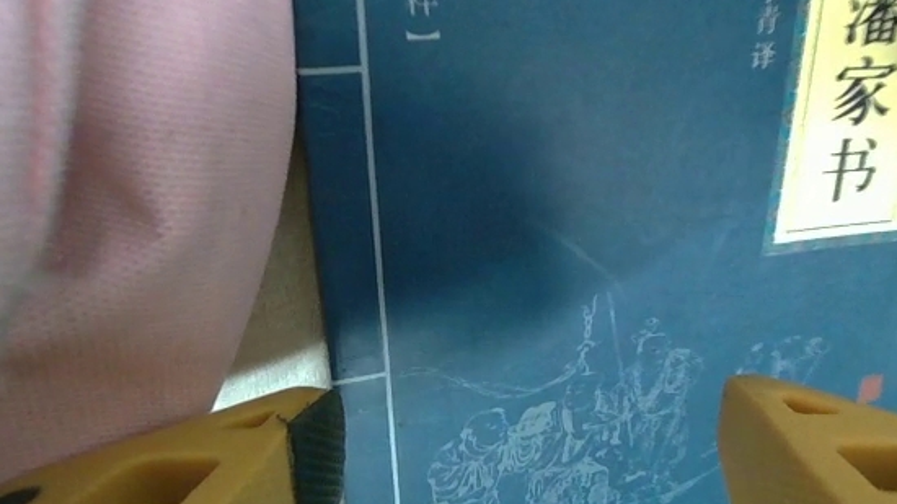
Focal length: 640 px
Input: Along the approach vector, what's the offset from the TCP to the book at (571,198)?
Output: 3.2 centimetres
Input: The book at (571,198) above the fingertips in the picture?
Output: Yep
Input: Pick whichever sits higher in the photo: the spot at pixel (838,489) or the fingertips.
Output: The fingertips
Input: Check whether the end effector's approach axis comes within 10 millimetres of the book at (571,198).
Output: Nope
